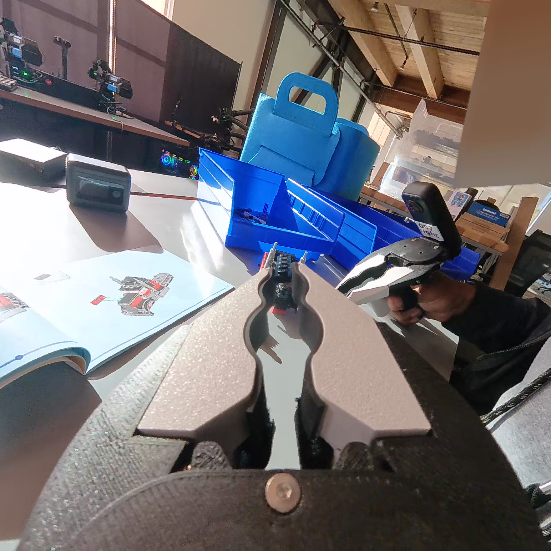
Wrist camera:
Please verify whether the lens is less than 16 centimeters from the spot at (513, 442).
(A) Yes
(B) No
B
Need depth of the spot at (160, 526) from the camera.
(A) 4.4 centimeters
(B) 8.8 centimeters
A
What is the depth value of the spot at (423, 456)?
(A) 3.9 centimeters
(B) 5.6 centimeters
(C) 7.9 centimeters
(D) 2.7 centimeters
B
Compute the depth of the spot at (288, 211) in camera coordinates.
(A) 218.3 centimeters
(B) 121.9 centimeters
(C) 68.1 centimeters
C
